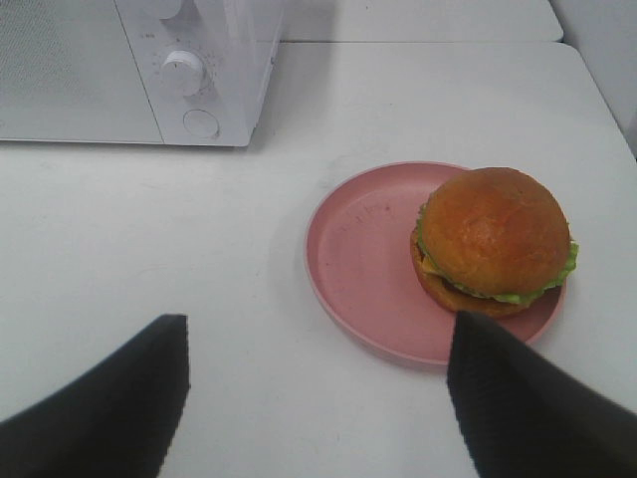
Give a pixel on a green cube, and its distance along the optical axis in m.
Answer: Green cube not visible.
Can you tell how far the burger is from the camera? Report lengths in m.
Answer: 0.332
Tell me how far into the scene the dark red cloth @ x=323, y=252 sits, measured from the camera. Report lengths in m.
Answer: Not in view.
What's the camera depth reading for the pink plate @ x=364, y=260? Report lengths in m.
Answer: 0.440
